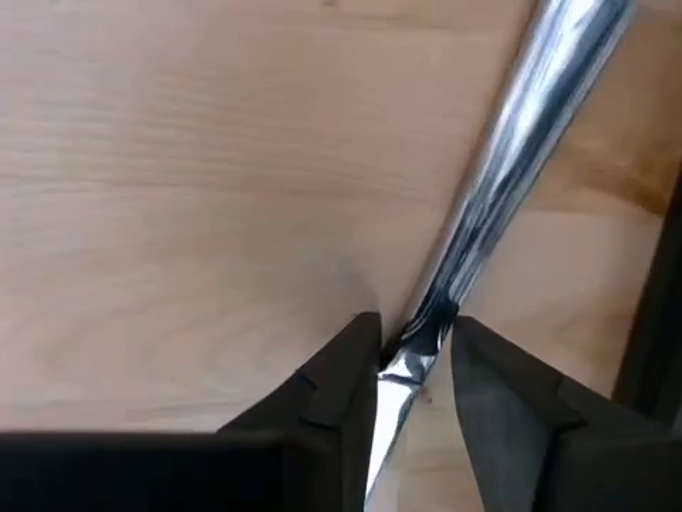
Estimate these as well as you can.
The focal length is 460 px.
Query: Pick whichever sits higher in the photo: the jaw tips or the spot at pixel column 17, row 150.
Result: The spot at pixel column 17, row 150 is higher in the photo.
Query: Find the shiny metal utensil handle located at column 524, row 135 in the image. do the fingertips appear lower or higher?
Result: The fingertips are lower in the image.
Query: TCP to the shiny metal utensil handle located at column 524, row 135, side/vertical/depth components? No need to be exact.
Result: The shiny metal utensil handle located at column 524, row 135 is 2 cm right, 5 cm up and 1 cm forward.
